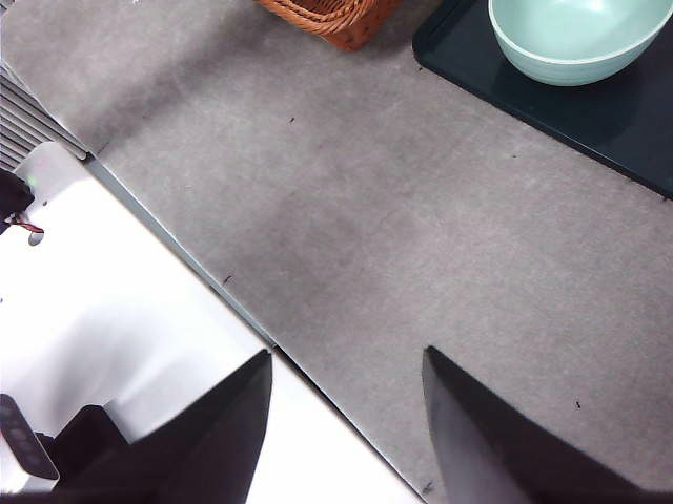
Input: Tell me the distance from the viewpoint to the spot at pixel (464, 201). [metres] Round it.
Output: 0.36 metres.
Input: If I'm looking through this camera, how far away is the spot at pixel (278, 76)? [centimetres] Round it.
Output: 46 centimetres.
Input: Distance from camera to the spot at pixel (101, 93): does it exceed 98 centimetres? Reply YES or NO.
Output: NO.
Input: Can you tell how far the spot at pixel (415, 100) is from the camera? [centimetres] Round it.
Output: 40 centimetres.
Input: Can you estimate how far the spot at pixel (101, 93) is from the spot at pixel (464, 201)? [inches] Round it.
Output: 16 inches.
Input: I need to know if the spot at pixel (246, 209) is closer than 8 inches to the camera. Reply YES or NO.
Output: NO.
